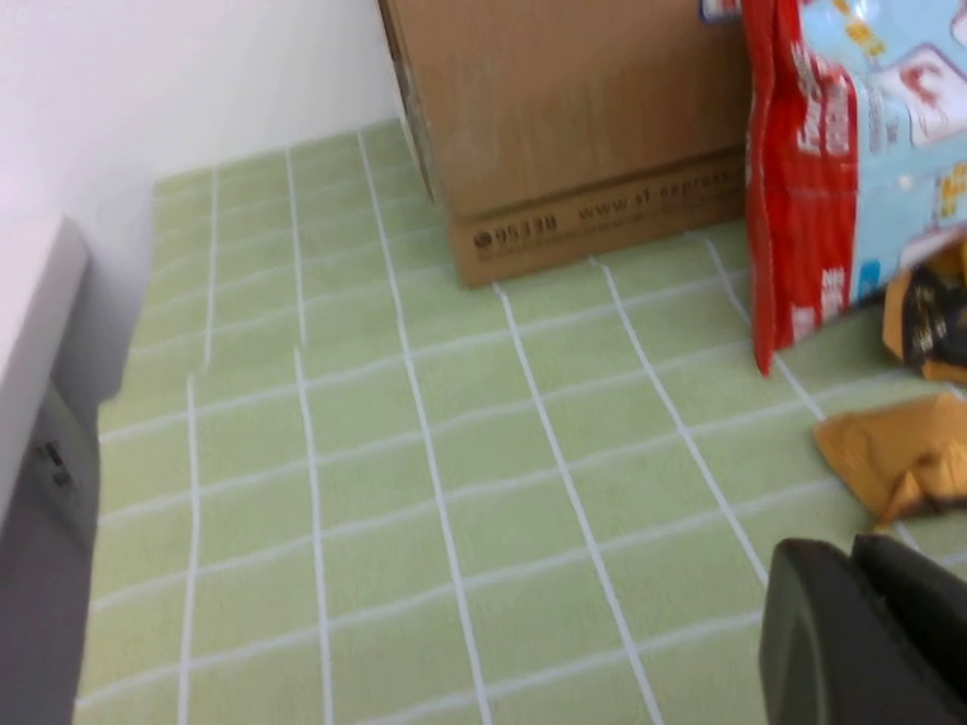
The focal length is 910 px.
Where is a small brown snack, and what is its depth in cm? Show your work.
Position in the image: (892, 455)
Endpoints: (887, 406), (909, 515)
Apparent size = sqrt((909 - 887)**2 + (515 - 406)**2) = 111 px
Actual size ~ 3.8 cm
Distance = focal length * actual size / apparent size = 910 * 3.8 / 111 = 31.2 cm
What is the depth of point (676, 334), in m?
0.398
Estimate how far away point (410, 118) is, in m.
0.410
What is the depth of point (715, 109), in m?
0.408
